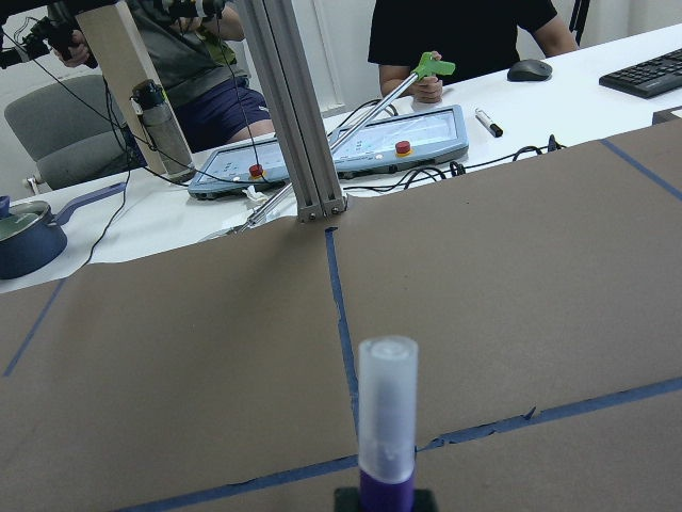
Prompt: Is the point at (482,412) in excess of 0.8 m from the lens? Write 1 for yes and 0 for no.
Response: 0

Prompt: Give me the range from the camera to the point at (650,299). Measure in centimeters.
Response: 44.1 cm

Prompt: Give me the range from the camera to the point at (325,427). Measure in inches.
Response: 16.2 in

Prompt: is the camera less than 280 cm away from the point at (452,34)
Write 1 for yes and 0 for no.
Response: 1

